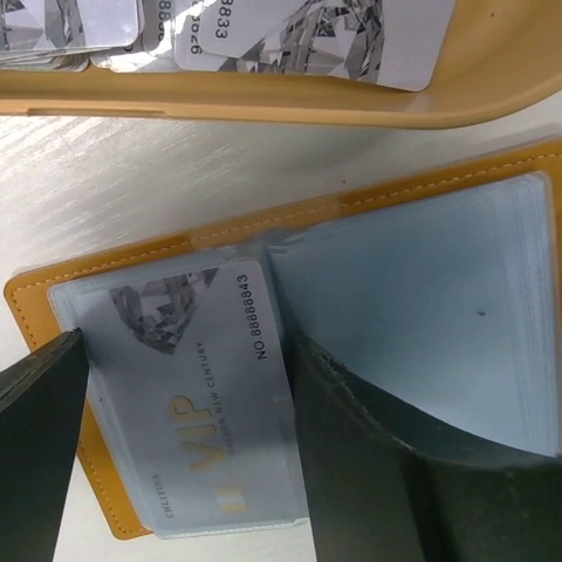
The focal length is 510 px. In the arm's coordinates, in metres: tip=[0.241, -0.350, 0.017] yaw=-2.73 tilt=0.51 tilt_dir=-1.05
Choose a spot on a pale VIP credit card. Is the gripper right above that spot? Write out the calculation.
Pale VIP credit card: pixel (187, 395)
Where the gripper would land: (191, 343)
Gap right in the image ~ 0.000 m
Gap up in the image ~ -0.012 m
Image right, in the arm's axes = (cos(yaw), sin(yaw)) = (cos(-2.73), sin(-2.73)) = (-0.916, -0.400)
Image up, in the arm's axes = (-sin(yaw), cos(yaw)) = (0.400, -0.916)
Move = gap right * image right + gap up * image up = 0.000 * (-0.916, -0.400) + (-0.012) * (0.400, -0.916) = (-0.005, 0.011) m
New position = tip + move = (0.241, -0.350) + (-0.005, 0.011) = (0.236, -0.339) m
Distance to move = sqrt((-0.005)**2 + 0.011**2) = 0.012 m
Lined up (within 0.02 m)? 0.012 < 0.02, so yes
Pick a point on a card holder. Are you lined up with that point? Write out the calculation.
Card holder: pixel (553, 158)
Where the gripper would land: (191, 343)
Gap right in the image ~ 0.093 m
Gap up in the image ~ 0.053 m
Image right, in the arm's axes = (cos(yaw), sin(yaw)) = (cos(-2.73), sin(-2.73)) = (-0.916, -0.400)
Image up, in the arm's axes = (-sin(yaw), cos(yaw)) = (0.400, -0.916)
Move = gap right * image right + gap up * image up = 0.093 * (-0.916, -0.400) + 0.053 * (0.400, -0.916) = (-0.064, -0.086) m
New position = tip + move = (0.241, -0.350) + (-0.064, -0.086) = (0.177, -0.436) m
Distance to move = sqrt((-0.064)**2 + (-0.086)**2) = 0.107 m
Lined up (within 0.02 m)? 0.107 >= 0.02, so no
